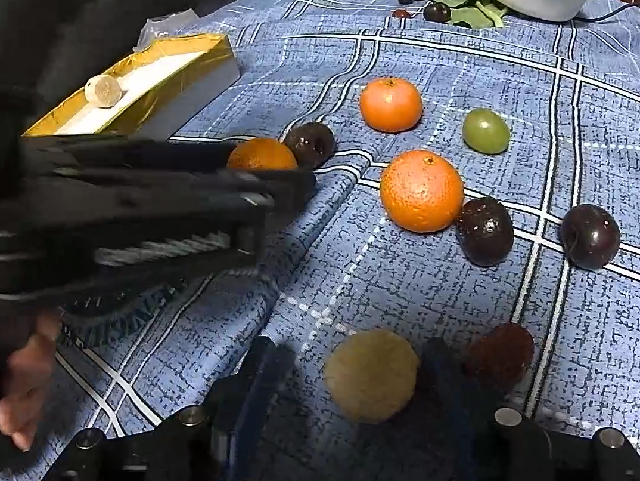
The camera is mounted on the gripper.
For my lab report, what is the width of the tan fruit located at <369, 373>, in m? 0.029 m.
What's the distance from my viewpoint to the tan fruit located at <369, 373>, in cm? 10.9 cm.
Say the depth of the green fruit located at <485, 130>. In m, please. 0.177 m.
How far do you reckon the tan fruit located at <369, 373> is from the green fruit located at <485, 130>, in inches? 5.5 in.
